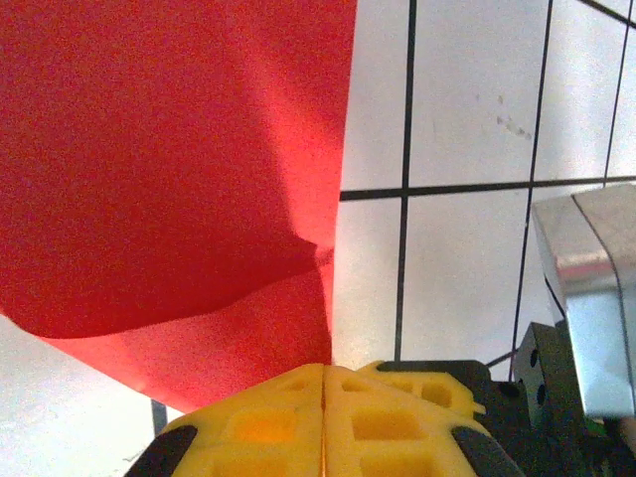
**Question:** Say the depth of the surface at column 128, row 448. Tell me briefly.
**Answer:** The surface at column 128, row 448 has a depth from the camera of 0.112 metres.

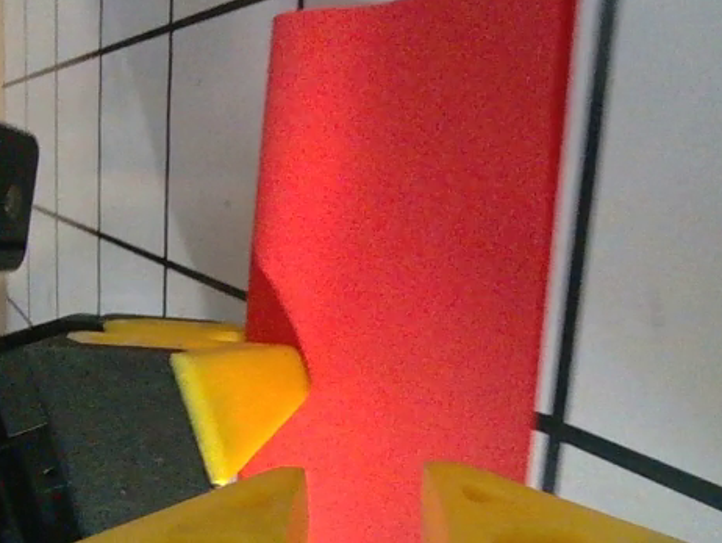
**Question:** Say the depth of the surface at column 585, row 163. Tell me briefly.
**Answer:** The surface at column 585, row 163 has a depth from the camera of 0.113 metres.

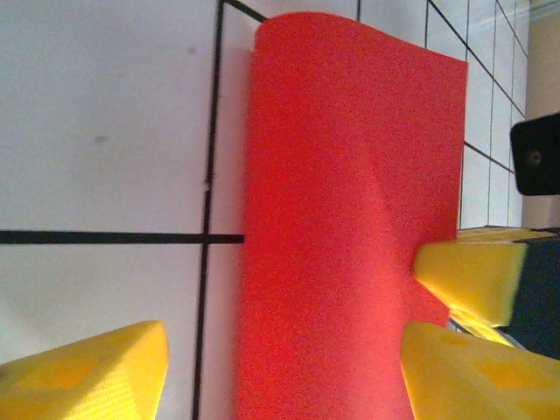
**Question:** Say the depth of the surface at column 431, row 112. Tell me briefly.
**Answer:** The surface at column 431, row 112 has a depth from the camera of 0.150 metres.

